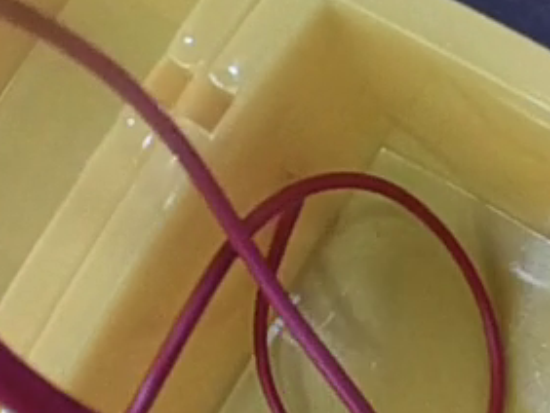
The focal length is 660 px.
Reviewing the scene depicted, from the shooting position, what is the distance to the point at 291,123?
0.12 meters

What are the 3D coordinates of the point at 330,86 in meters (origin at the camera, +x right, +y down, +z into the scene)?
(0.010, -0.022, 0.122)

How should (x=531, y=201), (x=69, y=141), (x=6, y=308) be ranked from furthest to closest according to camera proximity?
(x=69, y=141), (x=531, y=201), (x=6, y=308)

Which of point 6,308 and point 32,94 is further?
point 32,94

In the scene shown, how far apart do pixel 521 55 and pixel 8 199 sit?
0.17 meters

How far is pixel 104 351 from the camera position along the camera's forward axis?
103 mm

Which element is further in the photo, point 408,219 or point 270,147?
point 408,219

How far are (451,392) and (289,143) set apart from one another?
78 mm

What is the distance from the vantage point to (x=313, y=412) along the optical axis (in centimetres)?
16.4

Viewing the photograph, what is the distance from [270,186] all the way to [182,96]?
2.6cm

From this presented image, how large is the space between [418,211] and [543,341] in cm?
4.5

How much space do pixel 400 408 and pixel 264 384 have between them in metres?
0.04

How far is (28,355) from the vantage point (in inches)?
4.02

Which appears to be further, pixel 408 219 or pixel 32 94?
pixel 32 94

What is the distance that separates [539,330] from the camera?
6.00 inches

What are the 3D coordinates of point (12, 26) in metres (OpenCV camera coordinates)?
(-0.086, -0.055, 0.198)

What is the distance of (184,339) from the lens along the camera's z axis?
0.12m

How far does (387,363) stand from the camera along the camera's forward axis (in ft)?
0.53

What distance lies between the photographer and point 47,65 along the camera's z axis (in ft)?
0.69

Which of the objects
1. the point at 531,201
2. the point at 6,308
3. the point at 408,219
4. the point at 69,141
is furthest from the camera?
the point at 69,141

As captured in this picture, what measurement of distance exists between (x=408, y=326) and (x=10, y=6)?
0.15 metres

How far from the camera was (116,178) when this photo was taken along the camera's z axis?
0.10 meters

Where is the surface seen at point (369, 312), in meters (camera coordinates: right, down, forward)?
(0.023, 0.027, 0.166)
